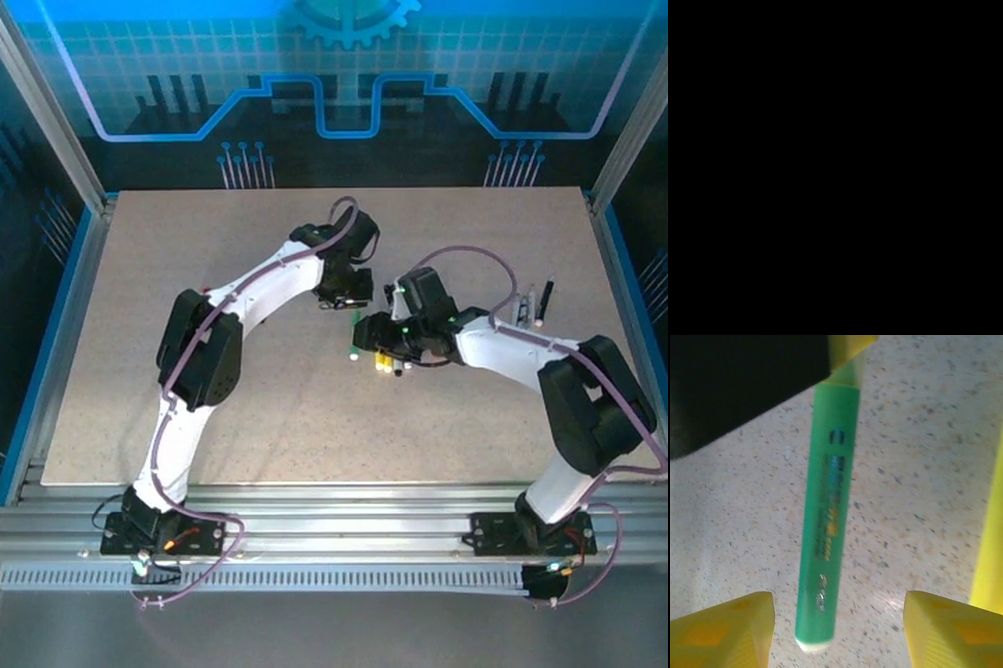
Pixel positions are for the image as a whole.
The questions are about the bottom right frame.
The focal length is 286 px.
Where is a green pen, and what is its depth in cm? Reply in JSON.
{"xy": [826, 519], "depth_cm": 9.6}
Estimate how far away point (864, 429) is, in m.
0.167
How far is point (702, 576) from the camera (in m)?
0.320
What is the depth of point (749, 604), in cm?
7.9
